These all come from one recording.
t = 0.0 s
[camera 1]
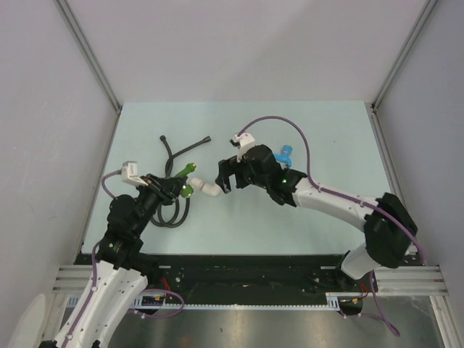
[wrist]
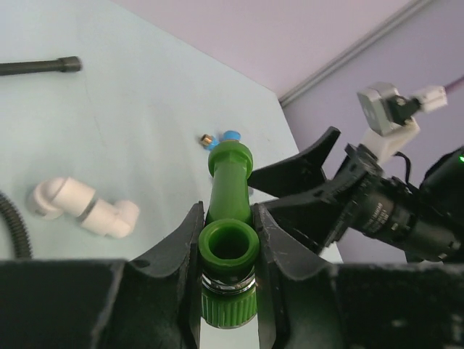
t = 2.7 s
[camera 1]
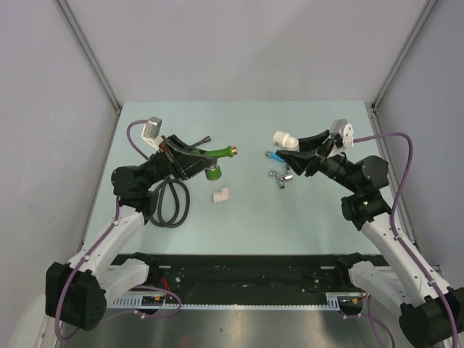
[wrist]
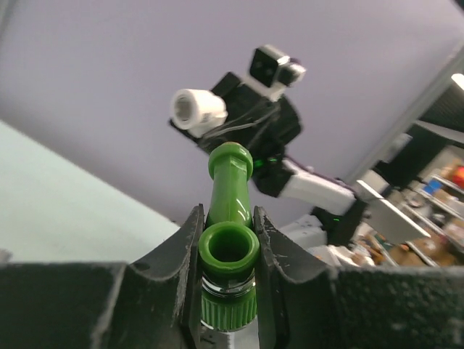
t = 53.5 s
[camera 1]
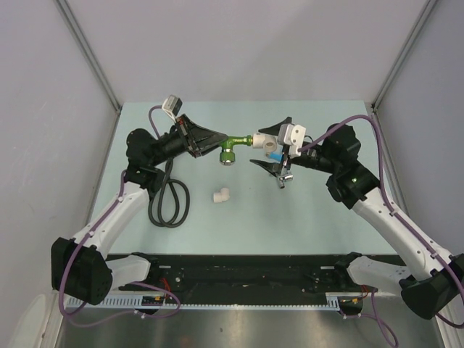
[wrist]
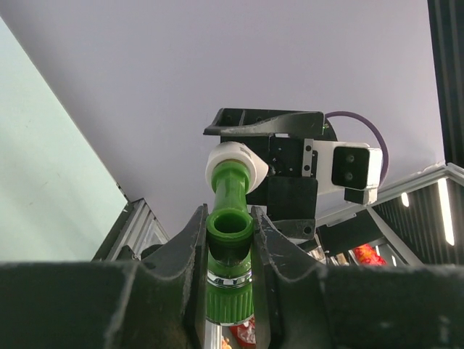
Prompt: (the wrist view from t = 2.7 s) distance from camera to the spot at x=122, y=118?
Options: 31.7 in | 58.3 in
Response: 31.7 in

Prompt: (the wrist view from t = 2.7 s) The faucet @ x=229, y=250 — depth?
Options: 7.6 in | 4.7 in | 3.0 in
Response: 4.7 in

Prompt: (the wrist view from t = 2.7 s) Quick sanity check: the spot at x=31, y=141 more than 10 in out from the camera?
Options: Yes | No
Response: Yes

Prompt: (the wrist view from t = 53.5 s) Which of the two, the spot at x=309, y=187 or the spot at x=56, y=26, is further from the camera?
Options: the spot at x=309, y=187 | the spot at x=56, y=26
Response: the spot at x=56, y=26

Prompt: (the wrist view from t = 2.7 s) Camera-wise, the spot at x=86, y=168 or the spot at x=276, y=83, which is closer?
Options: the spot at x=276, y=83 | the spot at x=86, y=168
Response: the spot at x=276, y=83

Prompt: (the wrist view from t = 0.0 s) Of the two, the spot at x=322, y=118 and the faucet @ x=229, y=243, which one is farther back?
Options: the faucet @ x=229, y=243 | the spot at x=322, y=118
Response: the spot at x=322, y=118

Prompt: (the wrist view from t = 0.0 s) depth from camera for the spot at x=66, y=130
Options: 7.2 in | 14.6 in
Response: 14.6 in

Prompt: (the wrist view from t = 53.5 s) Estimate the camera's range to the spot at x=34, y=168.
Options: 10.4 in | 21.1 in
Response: 21.1 in

